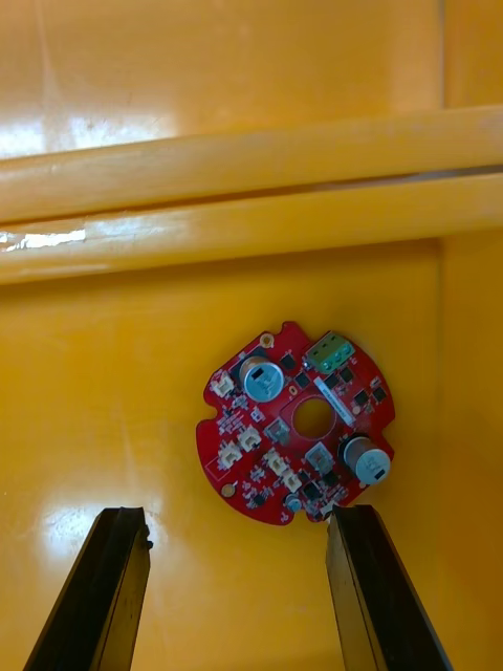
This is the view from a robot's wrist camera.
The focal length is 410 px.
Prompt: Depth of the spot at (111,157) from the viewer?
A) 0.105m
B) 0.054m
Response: A

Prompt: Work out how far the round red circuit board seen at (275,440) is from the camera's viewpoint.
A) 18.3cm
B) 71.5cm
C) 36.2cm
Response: A

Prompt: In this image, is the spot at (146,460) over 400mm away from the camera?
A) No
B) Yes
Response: A

